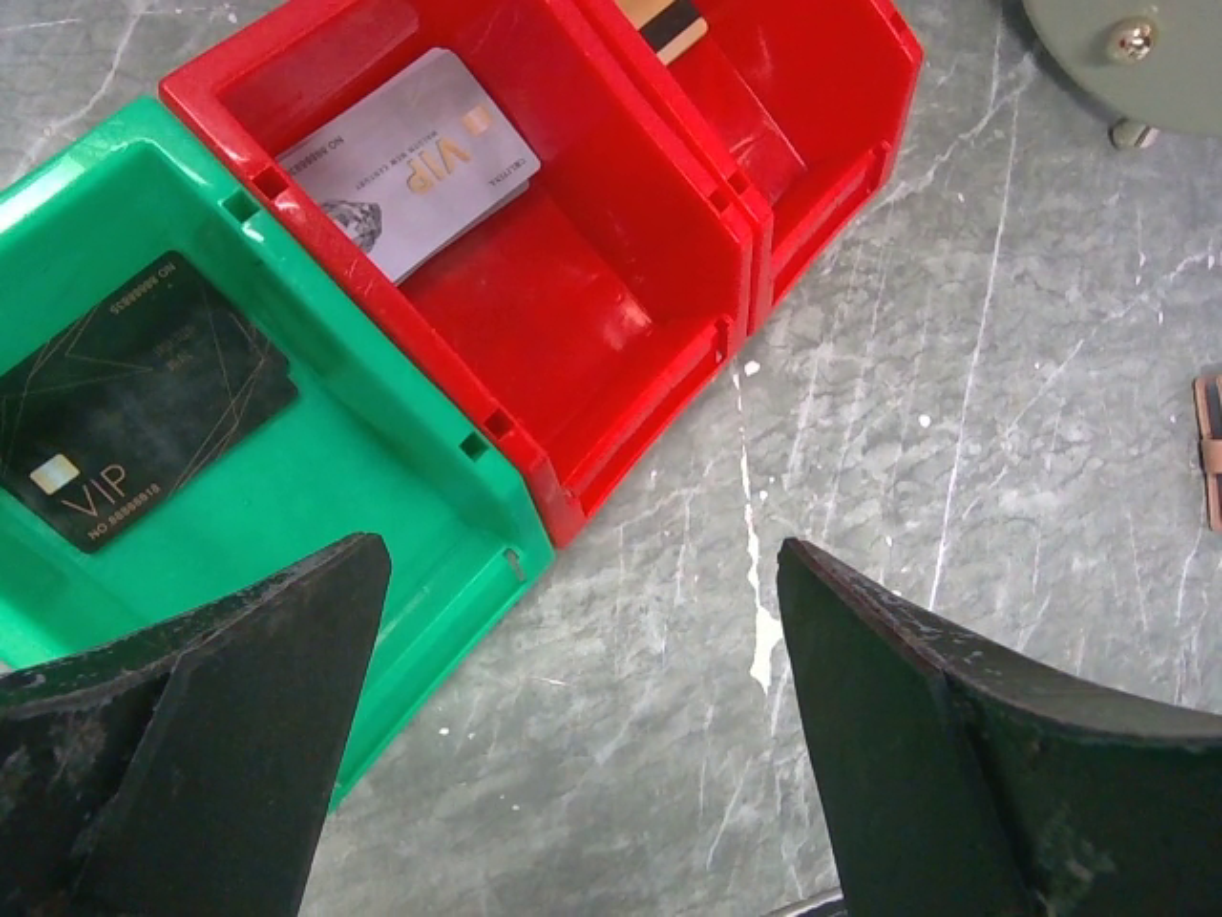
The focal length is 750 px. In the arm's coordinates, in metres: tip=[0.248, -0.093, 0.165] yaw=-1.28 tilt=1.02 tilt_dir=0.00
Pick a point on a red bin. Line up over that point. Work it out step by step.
Red bin: at (579, 316)
Where the gripper would land: (455, 541)
Gap right in the picture: about 0.053 m
Gap up in the picture: about 0.094 m
Picture right, in the arm's axes = (cos(yaw), sin(yaw)) = (cos(-1.28), sin(-1.28)) = (0.287, -0.958)
Picture up, in the arm's axes = (-sin(yaw), cos(yaw)) = (0.958, 0.287)
Move = gap right * picture right + gap up * picture up = 0.053 * (0.287, -0.958) + 0.094 * (0.958, 0.287) = (0.105, -0.024) m
Goal = tip + move = (0.248, -0.093) + (0.105, -0.024) = (0.353, -0.117) m
Length of the move = sqrt(0.105^2 + (-0.024)^2) = 0.108 m
Lined up to begin with (within 0.02 m)? 0.108 >= 0.02, so no
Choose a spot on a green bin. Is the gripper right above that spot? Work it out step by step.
Green bin: at (363, 449)
Where the gripper would land: (455, 541)
Gap right in the picture: about -0.033 m
Gap up in the picture: about 0.034 m
Picture right, in the arm's axes = (cos(yaw), sin(yaw)) = (cos(-1.28), sin(-1.28)) = (0.287, -0.958)
Picture up, in the arm's axes = (-sin(yaw), cos(yaw)) = (0.958, 0.287)
Move = gap right * picture right + gap up * picture up = -0.033 * (0.287, -0.958) + 0.034 * (0.958, 0.287) = (0.023, 0.041) m
Goal = tip + move = (0.248, -0.093) + (0.023, 0.041) = (0.271, -0.052) m
Length of the move = sqrt(0.023^2 + 0.041^2) = 0.047 m
Lined up (within 0.02 m)? 0.047 >= 0.02, so no
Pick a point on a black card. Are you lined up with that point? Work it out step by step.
Black card: at (155, 383)
Where the gripper would land: (455, 541)
Gap right in the picture: about -0.101 m
Gap up in the picture: about 0.053 m
Picture right, in the arm's axes = (cos(yaw), sin(yaw)) = (cos(-1.28), sin(-1.28)) = (0.287, -0.958)
Picture up, in the arm's axes = (-sin(yaw), cos(yaw)) = (0.958, 0.287)
Move = gap right * picture right + gap up * picture up = -0.101 * (0.287, -0.958) + 0.053 * (0.958, 0.287) = (0.022, 0.112) m
Goal = tip + move = (0.248, -0.093) + (0.022, 0.112) = (0.270, 0.019) m
Length of the move = sqrt(0.022^2 + 0.112^2) = 0.114 m
Lined up (within 0.02 m)? 0.114 >= 0.02, so no
